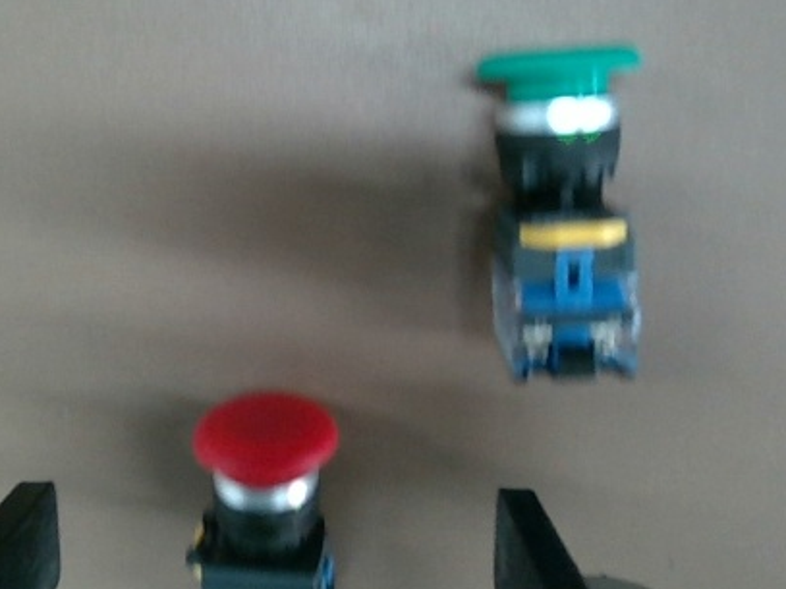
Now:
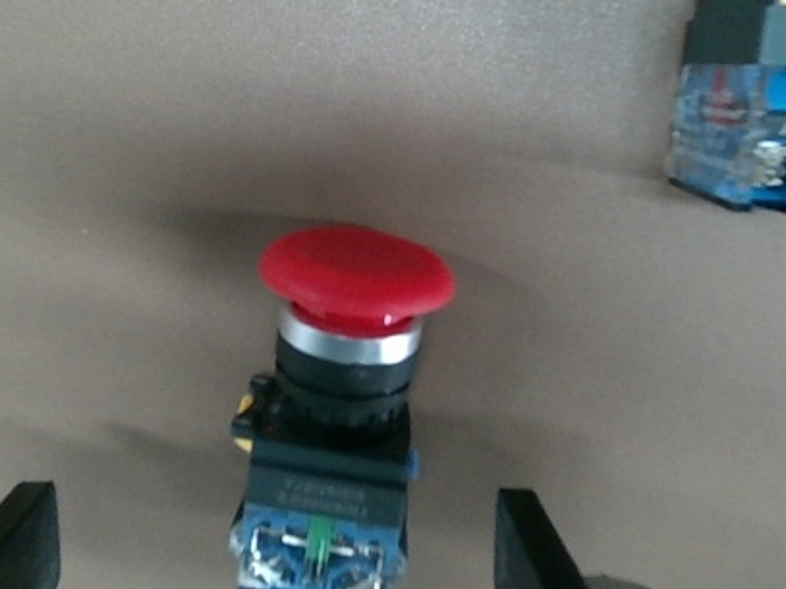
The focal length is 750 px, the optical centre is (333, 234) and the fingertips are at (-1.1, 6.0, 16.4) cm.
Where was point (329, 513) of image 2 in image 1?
out of view
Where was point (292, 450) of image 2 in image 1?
[232, 573]
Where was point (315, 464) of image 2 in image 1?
[250, 581]
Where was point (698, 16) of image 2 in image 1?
[494, 222]
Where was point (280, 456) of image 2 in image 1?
[224, 578]
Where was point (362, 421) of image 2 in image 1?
[280, 548]
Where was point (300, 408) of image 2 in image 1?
[235, 541]
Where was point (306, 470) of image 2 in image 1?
[243, 586]
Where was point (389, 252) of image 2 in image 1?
[292, 415]
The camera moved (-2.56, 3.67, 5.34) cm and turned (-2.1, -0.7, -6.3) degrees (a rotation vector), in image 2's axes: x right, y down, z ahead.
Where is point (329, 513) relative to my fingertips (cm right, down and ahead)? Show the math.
Match in image 1: out of view, so can't triangulate
Depth ≈ 14.9 cm
Right of the camera = (x - centre x) * depth / focal length = (329 - 333) * 14.9 / 750 = -0.1 cm
Down from the camera = (y - centre y) * depth / focal length = (513 - 234) * 14.9 / 750 = 5.5 cm
From the fingertips = (right, down, depth) - fingertips = (-0.1, 5.5, 14.9) - (-1.1, 6.0, 16.4) = (1.0, -0.5, -1.5) cm
Between the fingers? yes
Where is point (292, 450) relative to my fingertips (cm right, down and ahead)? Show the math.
Match in image 1: (232, 573)
Lens distortion: small
With the camera's turn undone = (232, 573) rotated by (2.1, 0.7, 6.3) degrees = (208, 528)
Parallax in x = 208 - 292 = -84 px
Pixels from centre = 208 - 333 = -125 px
Depth = (focal length * move right - pixels from centre * move ahead) / parallax = (750 * (-2.56) - (-125) * 5.34) / (-84) = (-1920 - (-667.5)) / (-84) = -1252.5 / (-84) = 14.9 cm
Right of the camera = (x - centre x) * depth / focal length = (292 - 333) * 14.9 / 750 = -0.8 cm
Down from the camera = (y - centre y) * depth / focal length = (450 - 234) * 14.9 / 750 = 4.3 cm
From the fingertips = (right, down, depth) - fingertips = (-0.8, 4.3, 14.9) - (-1.1, 6.0, 16.4) = (0.3, -1.7, -1.5) cm
Between the fingers? no
